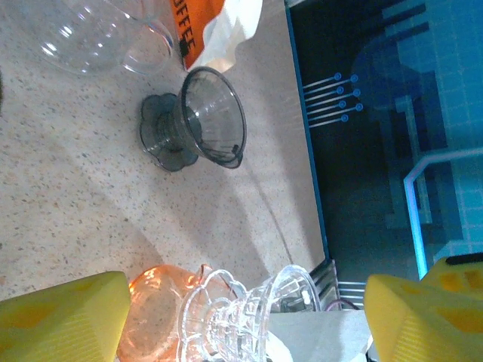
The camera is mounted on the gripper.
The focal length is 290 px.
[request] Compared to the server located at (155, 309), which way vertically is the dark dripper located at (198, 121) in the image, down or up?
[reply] up
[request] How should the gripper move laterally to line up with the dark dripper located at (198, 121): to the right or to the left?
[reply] left
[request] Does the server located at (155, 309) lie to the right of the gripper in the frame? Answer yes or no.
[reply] No
